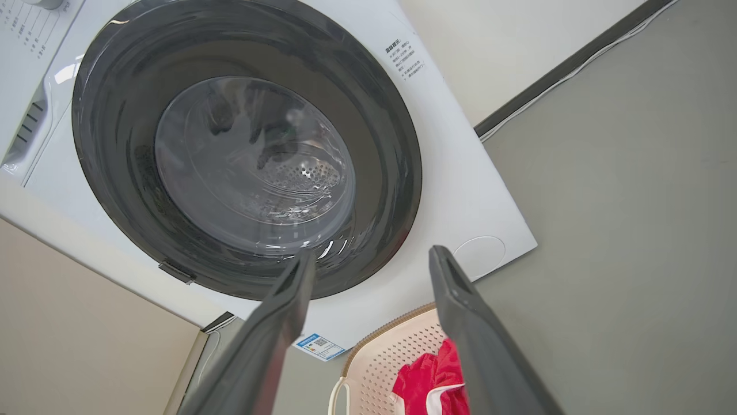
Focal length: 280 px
> Could you estimate how far the spot at pixel column 303, row 142 is from the camera?
455 millimeters
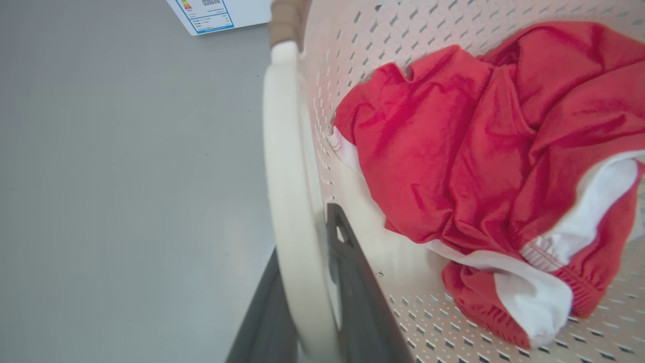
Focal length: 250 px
> Could you estimate how far the spot at pixel column 401, row 188 is from the camera?
196 millimeters
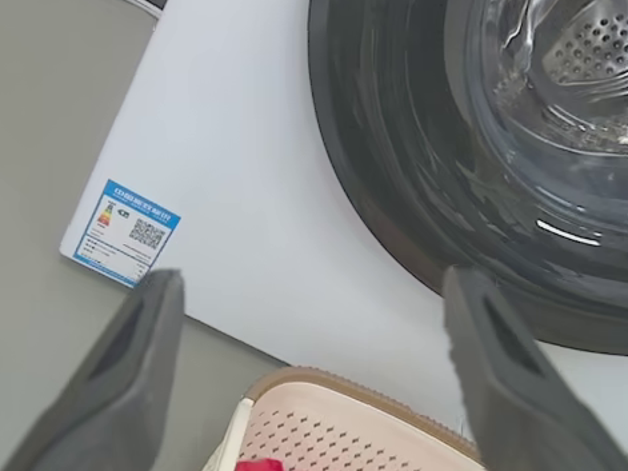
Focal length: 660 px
> Could you estimate how far the spot at pixel column 310, row 122 is from the camera?
476 millimeters
